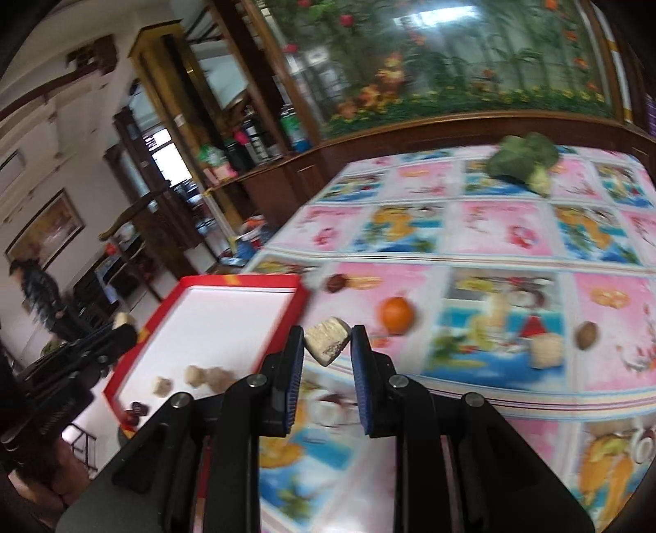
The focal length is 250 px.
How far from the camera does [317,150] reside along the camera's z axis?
1393mm

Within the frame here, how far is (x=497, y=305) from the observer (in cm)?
19.0

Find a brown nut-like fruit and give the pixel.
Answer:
[587, 335]

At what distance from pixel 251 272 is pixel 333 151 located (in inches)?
47.51

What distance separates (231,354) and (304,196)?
140.6 centimetres

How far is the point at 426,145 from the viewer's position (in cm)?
107.2

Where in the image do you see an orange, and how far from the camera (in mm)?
[395,313], 204 mm

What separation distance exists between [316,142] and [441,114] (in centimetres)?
74.8

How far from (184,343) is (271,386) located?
298 mm

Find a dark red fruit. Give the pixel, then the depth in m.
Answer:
(335,283), 0.291 m

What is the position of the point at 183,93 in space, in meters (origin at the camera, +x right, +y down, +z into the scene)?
(-1.199, -1.492, 1.487)

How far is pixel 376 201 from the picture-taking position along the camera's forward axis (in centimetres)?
43.7

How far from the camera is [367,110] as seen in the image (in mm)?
1138

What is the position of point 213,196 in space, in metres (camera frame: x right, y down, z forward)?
(-0.992, -0.653, 2.016)

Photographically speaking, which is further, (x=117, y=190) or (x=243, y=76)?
(x=117, y=190)

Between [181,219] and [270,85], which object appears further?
[181,219]

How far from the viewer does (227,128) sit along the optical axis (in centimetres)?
187.0

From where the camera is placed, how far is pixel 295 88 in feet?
3.88

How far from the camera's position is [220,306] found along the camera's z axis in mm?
342

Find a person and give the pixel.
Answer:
(39, 295)

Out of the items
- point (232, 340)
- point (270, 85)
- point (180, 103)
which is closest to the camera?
point (232, 340)

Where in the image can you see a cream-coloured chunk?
[327, 340]
